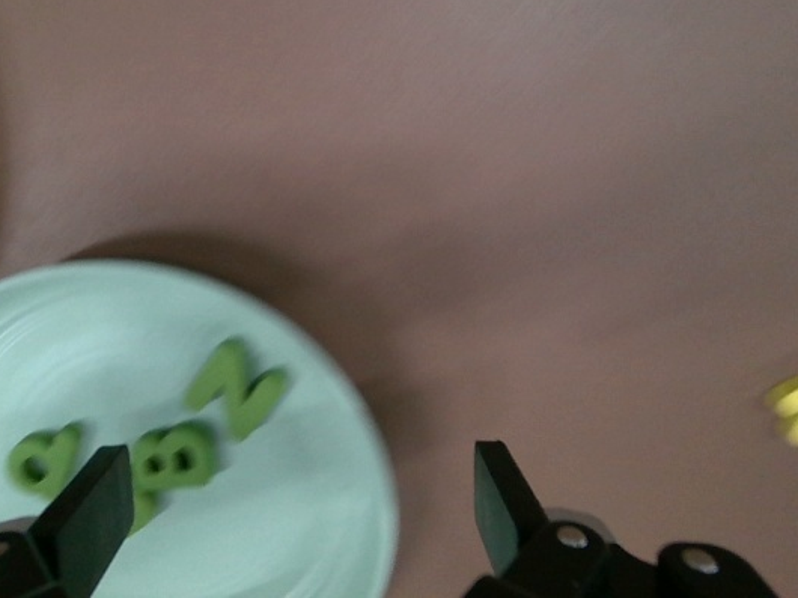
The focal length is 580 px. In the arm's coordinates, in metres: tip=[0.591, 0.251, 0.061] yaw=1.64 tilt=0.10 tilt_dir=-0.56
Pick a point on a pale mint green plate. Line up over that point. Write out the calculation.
Pale mint green plate: at (97, 342)
Spot straight below the gripper: (320, 374)
Offset right in the picture: about -0.089 m
Offset up in the picture: about 0.008 m
Picture right, in the arm's axes = (cos(yaw), sin(yaw)) = (cos(1.64), sin(1.64)) = (-0.069, 0.998)
Picture up, in the arm's axes = (-sin(yaw), cos(yaw)) = (-0.998, -0.069)
Move = offset right * picture right + offset up * picture up = -0.089 * (-0.069, 0.998) + 0.008 * (-0.998, -0.069) = (-0.002, -0.089) m
New position = tip + move = (0.591, 0.251) + (-0.002, -0.089) = (0.589, 0.162) m
Length of the move = sqrt((-0.002)^2 + (-0.089)^2) = 0.089 m
Lined up already (within 0.02 m)? 0.089 >= 0.02, so no
